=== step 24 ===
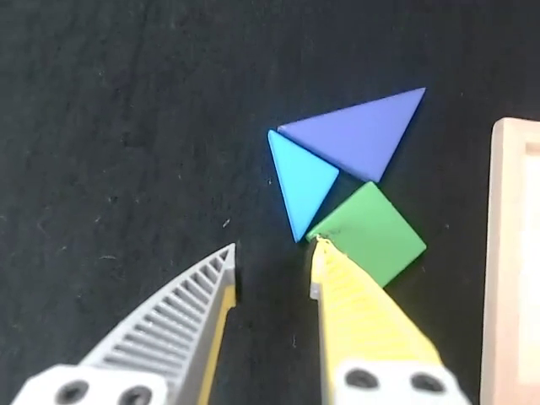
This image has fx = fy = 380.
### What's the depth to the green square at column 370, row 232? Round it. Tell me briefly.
Somewhere near 15 cm.

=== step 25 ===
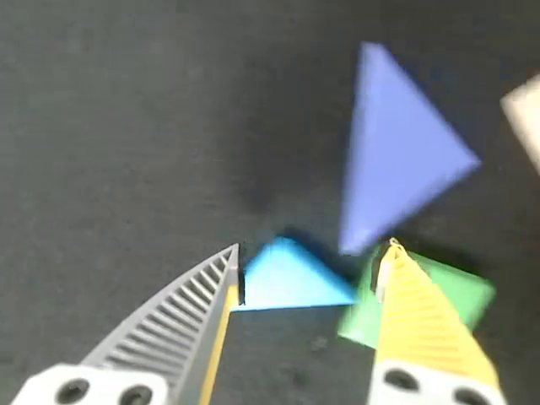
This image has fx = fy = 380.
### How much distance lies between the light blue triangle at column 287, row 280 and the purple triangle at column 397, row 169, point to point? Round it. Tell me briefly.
Roughly 5 cm in a straight line.

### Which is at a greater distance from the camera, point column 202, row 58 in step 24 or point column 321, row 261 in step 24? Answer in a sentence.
Point column 202, row 58 in step 24 sits farther back.

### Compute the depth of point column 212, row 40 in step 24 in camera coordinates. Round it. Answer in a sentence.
That's 17 cm.

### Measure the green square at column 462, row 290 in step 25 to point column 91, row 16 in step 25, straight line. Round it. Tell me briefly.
~14 cm

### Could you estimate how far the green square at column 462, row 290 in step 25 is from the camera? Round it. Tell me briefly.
About 12 cm.

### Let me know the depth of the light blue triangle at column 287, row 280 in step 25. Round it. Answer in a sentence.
It's 13 cm away.

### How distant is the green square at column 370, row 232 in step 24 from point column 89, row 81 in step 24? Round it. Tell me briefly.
About 14 cm apart.

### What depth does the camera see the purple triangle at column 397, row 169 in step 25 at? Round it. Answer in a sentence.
It's about 11 cm away.

